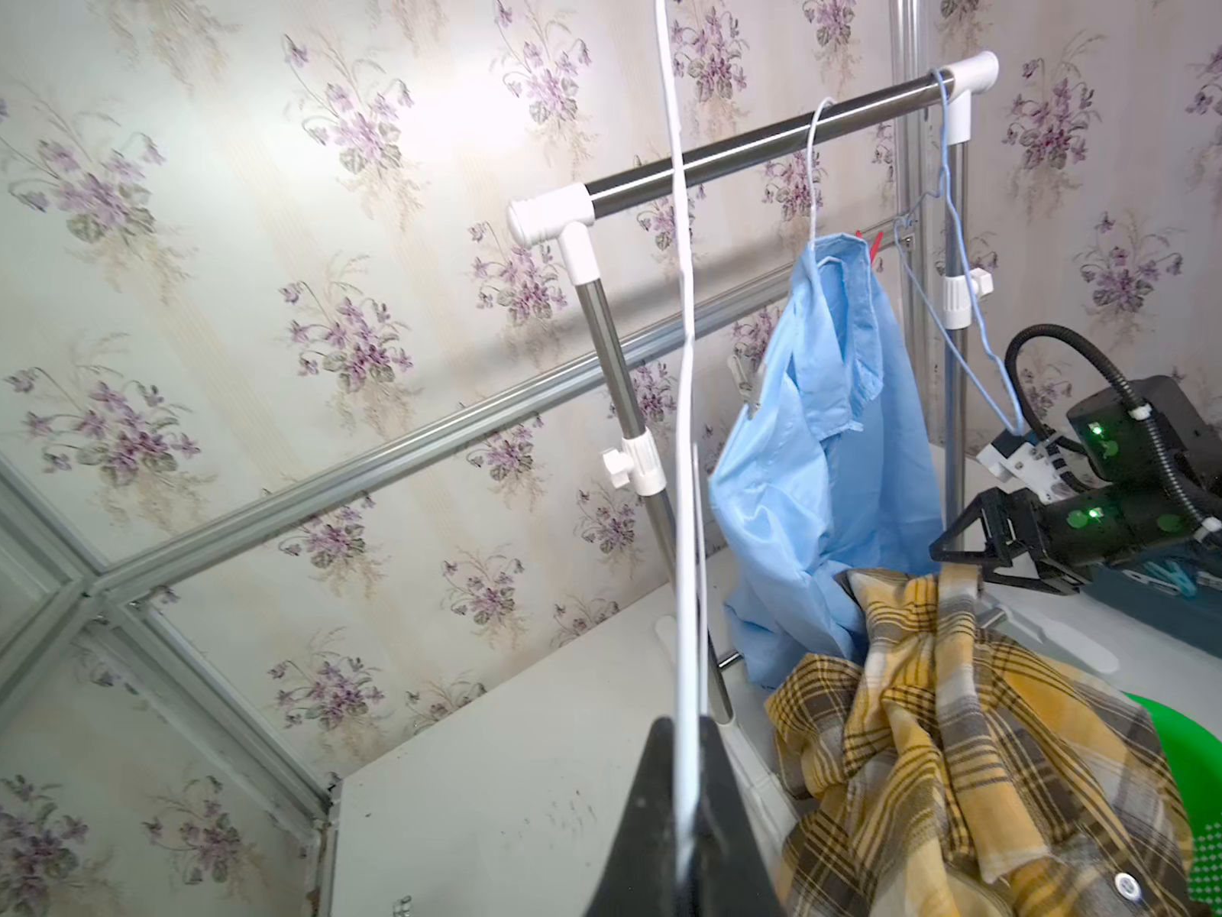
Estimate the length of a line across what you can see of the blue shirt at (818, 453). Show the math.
Actual size ≈ 34.1 cm
Edges: (793, 275), (848, 658)
Size in pixels = √((848 − 793)² + (658 − 275)²) = 387 px
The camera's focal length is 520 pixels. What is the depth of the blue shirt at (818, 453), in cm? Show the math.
Distance from the camera = focal length × actual size / size in pixels = 520 × 34.1 / 387 = 45.8 cm
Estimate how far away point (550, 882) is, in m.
0.548
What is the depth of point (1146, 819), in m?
0.355
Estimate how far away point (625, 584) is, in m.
0.875
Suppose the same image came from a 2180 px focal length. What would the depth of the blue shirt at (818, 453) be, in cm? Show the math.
Distance from the camera = focal length × actual size / size in pixels = 2180 × 34.1 / 387 = 192.1 cm
